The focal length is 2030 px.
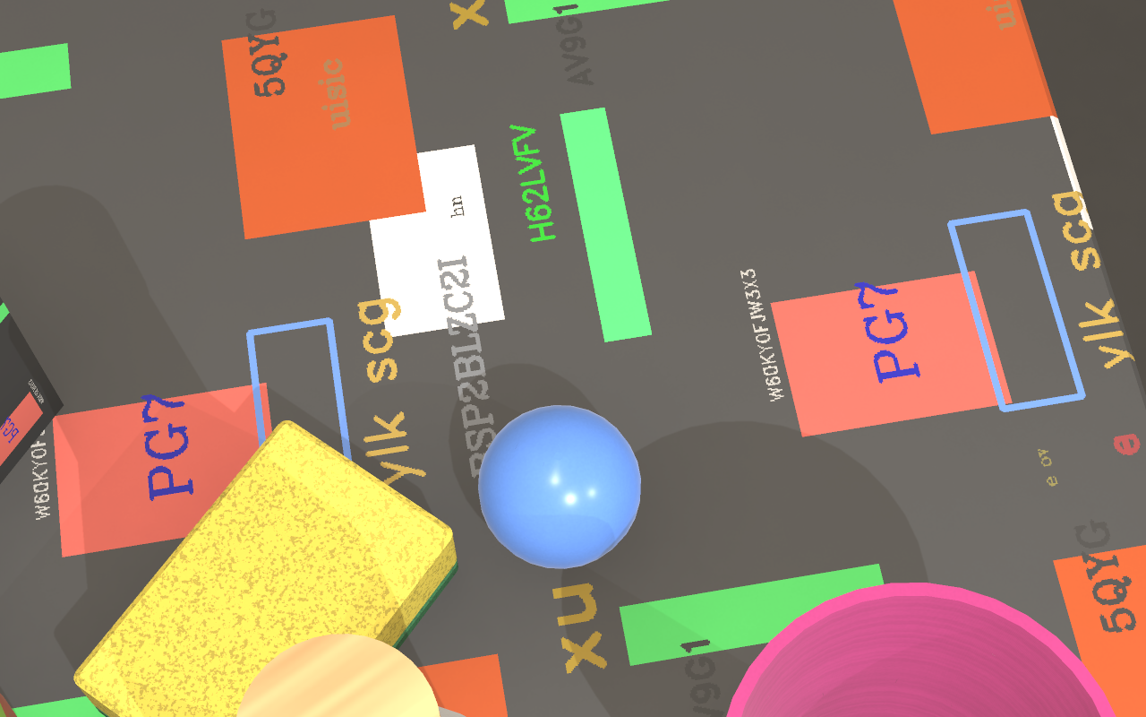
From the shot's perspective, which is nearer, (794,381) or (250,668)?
(250,668)

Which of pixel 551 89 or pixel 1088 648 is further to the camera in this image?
pixel 551 89

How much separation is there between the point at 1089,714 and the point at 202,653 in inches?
8.49

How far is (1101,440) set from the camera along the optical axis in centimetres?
56.0

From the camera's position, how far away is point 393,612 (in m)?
0.512

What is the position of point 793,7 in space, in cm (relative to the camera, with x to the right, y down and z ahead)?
(6.8, -10.7, 62.0)

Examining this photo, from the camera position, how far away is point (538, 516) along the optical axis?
0.512m

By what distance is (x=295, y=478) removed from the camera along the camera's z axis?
0.525 meters

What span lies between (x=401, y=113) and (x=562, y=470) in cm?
14.6

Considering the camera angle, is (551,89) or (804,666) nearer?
(804,666)

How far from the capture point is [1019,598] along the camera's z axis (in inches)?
21.30

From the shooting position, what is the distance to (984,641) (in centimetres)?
44.8

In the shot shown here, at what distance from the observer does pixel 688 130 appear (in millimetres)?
602

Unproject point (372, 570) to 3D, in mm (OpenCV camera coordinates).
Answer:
(-51, 54, 515)

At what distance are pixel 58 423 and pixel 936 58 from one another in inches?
11.01

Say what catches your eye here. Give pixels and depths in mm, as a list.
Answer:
- ball [560, 487]: 511 mm

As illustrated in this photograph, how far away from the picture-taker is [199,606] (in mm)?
511

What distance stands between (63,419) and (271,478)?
0.076m
